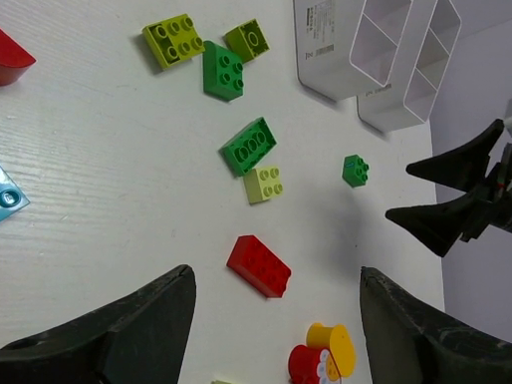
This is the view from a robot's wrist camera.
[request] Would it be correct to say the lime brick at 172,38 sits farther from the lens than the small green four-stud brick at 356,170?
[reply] no
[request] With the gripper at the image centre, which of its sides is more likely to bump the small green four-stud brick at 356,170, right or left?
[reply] right
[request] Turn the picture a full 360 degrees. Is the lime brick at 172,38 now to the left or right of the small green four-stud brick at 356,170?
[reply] left
